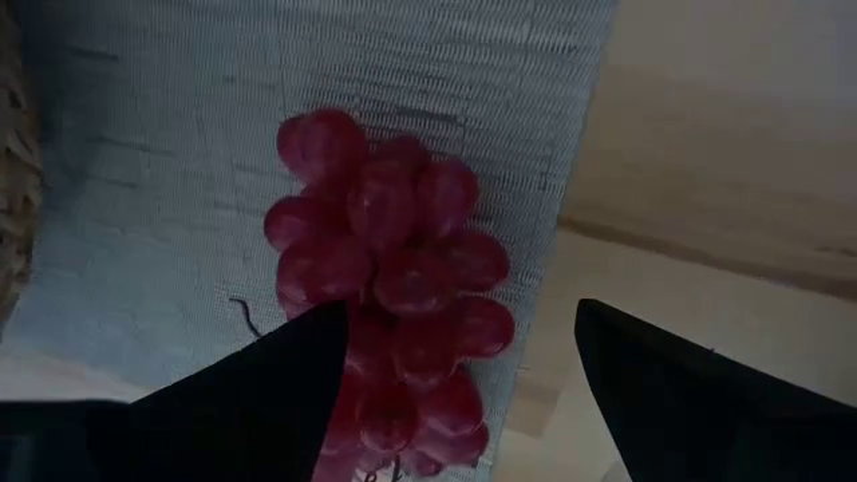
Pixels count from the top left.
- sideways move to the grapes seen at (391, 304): left: 0.020 metres
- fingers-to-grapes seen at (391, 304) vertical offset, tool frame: up: 0.005 metres
